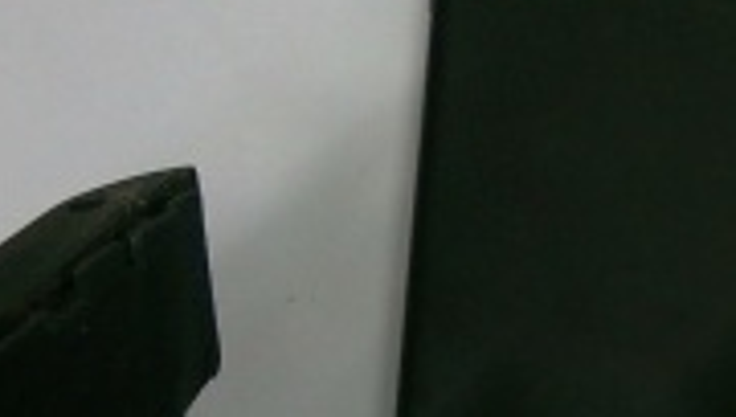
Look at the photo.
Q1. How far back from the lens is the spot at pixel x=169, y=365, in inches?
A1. 3.3in

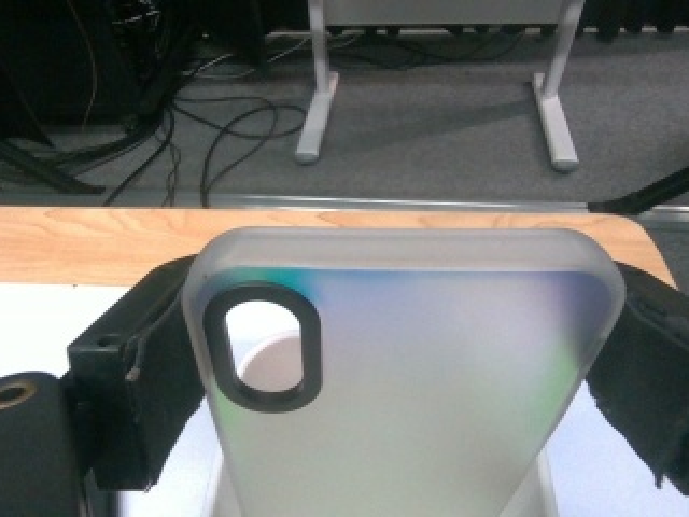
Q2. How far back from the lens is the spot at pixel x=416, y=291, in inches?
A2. 2.5in

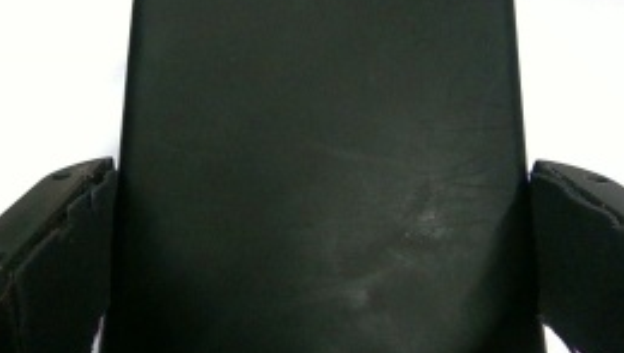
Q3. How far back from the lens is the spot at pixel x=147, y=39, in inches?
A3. 3.8in

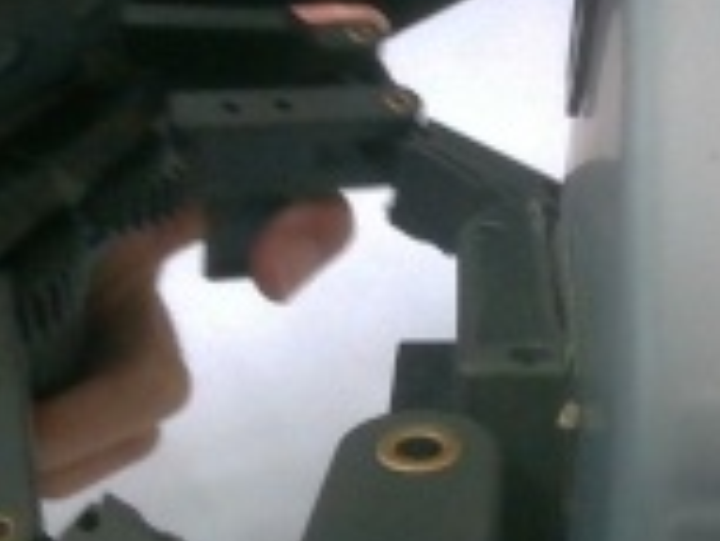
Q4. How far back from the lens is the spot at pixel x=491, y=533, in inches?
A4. 2.5in

